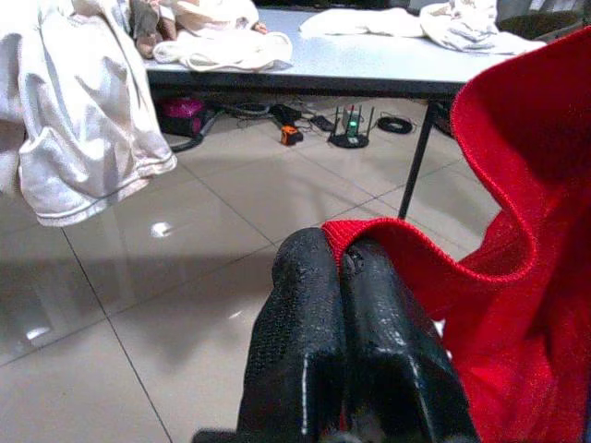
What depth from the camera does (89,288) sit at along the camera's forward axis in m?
1.042

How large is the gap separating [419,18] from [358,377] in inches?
35.32

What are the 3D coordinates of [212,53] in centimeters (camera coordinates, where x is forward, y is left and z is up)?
(46.6, 10.7, 22.0)

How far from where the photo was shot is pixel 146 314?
3.259ft

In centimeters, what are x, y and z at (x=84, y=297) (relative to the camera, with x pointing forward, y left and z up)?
(101.7, 58.6, -19.4)

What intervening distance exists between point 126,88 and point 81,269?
86.3 centimetres

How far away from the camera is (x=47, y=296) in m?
1.008

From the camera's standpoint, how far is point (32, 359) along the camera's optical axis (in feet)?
2.839

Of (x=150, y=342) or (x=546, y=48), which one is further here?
(x=150, y=342)

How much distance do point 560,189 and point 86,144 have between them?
1.428 ft

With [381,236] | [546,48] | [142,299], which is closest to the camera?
[381,236]

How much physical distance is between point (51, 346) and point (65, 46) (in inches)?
30.73

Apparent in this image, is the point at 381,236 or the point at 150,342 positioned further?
the point at 150,342

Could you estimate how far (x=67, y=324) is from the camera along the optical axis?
94.6 cm

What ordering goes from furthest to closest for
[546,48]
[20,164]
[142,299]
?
[142,299], [20,164], [546,48]

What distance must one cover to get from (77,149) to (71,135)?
0.053 feet

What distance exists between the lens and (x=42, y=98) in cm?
36.3

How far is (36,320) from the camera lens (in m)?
0.946

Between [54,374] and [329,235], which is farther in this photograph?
[54,374]

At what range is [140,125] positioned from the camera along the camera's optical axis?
404 millimetres

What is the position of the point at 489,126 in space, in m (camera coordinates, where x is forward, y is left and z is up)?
(0.122, -0.064, 0.034)

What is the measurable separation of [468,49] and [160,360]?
947 millimetres

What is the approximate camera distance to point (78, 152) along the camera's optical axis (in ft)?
1.310
